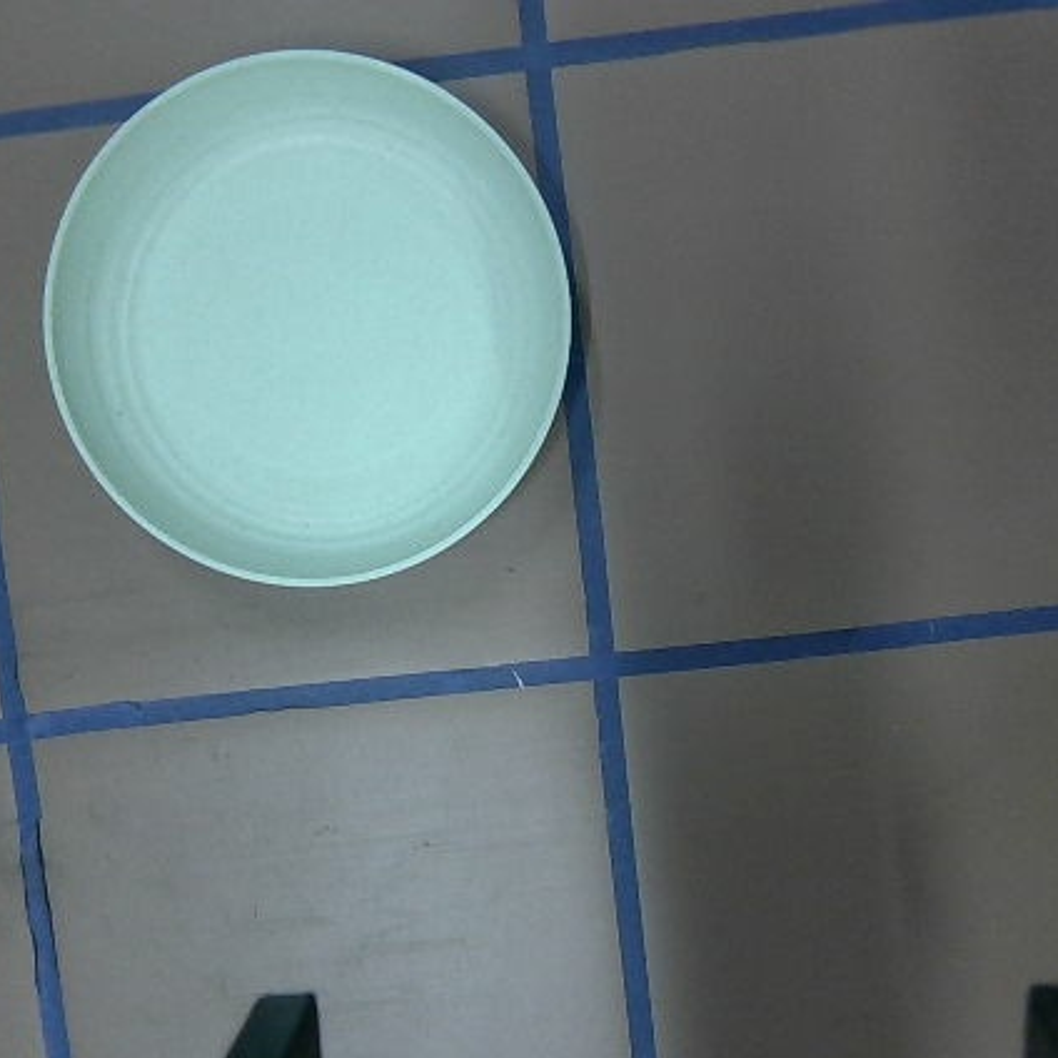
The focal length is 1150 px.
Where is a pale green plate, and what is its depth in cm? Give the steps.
Location: (305, 305)
Edge pixels: (308, 51), (308, 585)
Span in pixels = 585 − 51 = 534 px
Actual span ≈ 19.8 cm
Distance from the camera = focal length × actual span / span in pixels = 1150 × 19.8 / 534 = 42.6 cm
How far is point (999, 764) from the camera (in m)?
0.458
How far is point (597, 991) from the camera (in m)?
0.468
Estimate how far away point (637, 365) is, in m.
0.454
